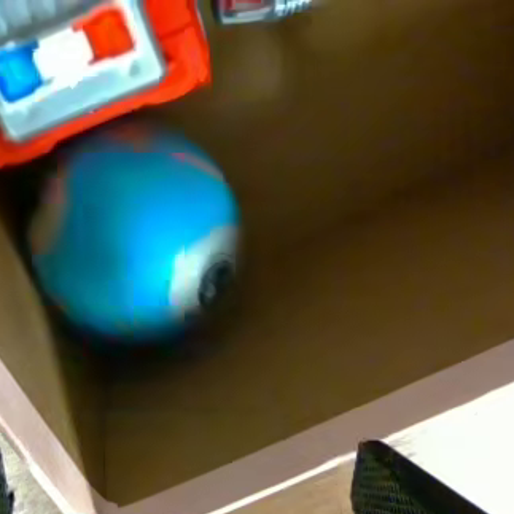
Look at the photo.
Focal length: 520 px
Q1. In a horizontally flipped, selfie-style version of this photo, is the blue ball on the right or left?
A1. Right

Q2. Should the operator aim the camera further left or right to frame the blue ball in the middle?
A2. Left

